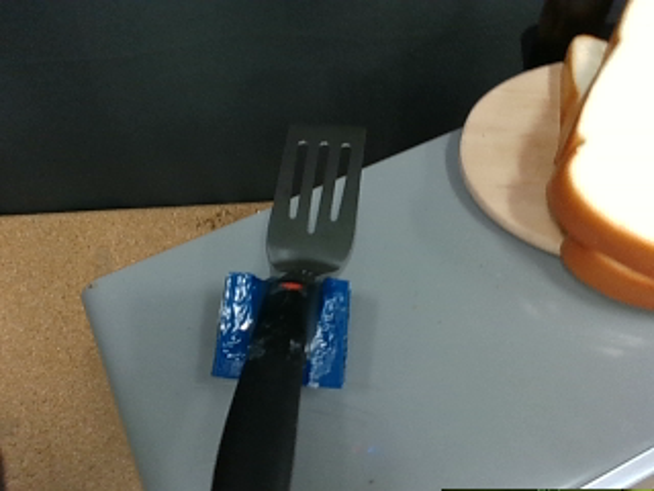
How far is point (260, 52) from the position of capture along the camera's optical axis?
0.445m

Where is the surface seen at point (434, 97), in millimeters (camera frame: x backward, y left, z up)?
(-495, -76, 116)

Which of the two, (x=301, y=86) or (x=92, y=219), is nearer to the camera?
(x=301, y=86)

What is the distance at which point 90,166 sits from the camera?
545mm

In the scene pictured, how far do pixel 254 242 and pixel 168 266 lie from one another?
0.139 feet

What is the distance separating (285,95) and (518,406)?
0.308 meters

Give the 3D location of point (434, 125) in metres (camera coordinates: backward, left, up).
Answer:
(-0.525, -0.081, 0.099)

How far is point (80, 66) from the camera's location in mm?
446

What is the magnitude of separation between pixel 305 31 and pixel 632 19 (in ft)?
0.717

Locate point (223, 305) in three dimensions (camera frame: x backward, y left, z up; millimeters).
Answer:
(-240, 44, -24)

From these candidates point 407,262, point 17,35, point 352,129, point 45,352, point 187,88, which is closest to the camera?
point 407,262

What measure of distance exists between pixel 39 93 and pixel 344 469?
14.45 inches

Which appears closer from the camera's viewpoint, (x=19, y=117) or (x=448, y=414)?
(x=448, y=414)

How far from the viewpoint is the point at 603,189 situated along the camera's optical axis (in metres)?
0.248

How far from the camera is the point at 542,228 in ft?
0.939

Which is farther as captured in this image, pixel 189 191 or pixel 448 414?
pixel 189 191

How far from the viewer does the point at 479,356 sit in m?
0.276

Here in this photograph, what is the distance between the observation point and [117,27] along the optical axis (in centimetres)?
41.9

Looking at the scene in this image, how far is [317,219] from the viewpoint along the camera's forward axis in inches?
12.09

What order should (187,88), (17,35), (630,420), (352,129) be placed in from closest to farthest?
(630,420) → (352,129) → (17,35) → (187,88)

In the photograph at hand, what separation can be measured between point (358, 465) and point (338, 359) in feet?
0.172

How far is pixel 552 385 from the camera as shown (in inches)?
10.61

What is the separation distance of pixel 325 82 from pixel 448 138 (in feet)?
0.565
